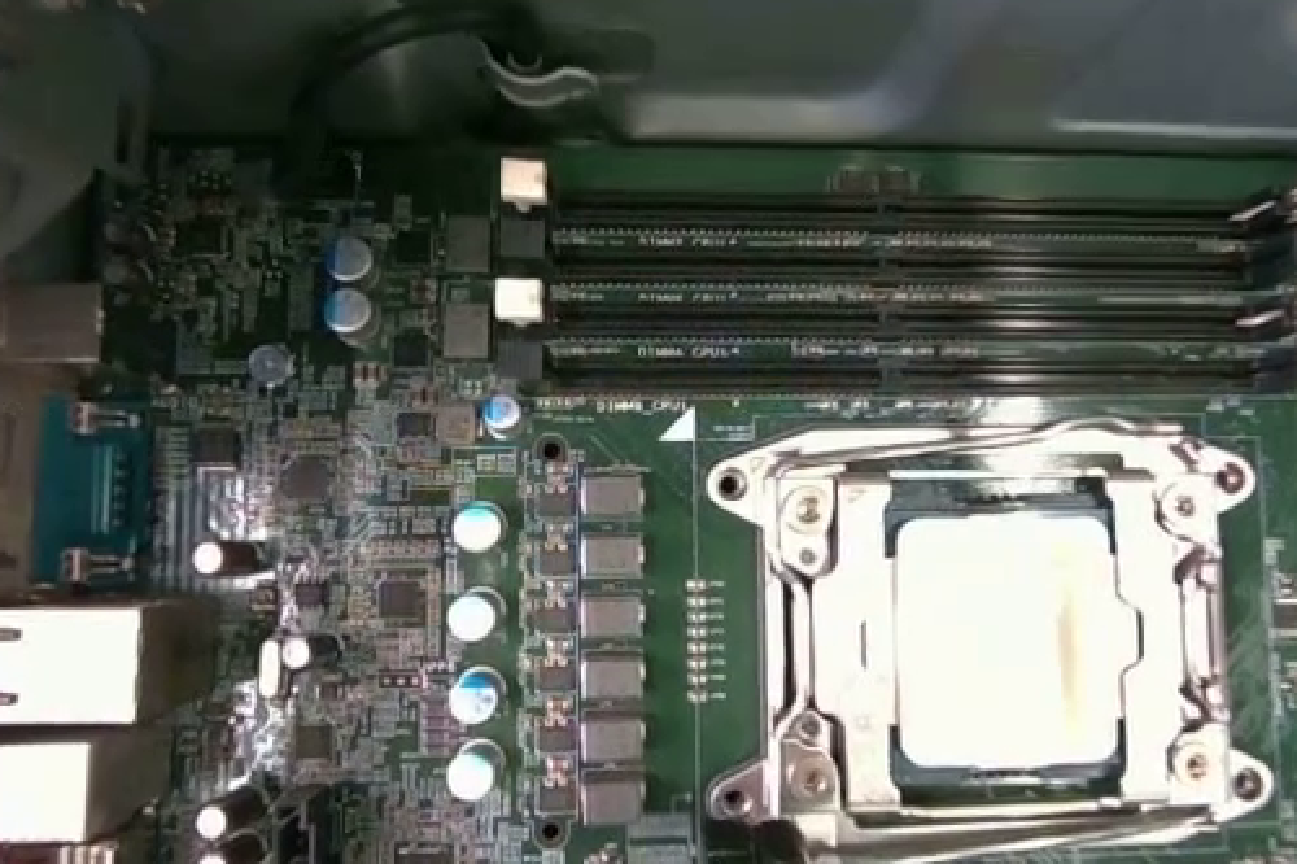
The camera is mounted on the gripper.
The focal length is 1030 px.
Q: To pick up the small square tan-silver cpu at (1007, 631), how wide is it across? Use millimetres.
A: For the small square tan-silver cpu at (1007, 631), the width is 44 millimetres.
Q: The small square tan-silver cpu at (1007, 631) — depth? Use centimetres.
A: The small square tan-silver cpu at (1007, 631) is at a depth of 17.8 centimetres.
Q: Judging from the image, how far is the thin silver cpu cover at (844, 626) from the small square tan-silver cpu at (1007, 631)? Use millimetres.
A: Between the thin silver cpu cover at (844, 626) and the small square tan-silver cpu at (1007, 631), the distance is 28 millimetres.
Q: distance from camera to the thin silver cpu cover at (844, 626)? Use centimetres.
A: From where the picture was taken, the thin silver cpu cover at (844, 626) is about 17.8 centimetres away.
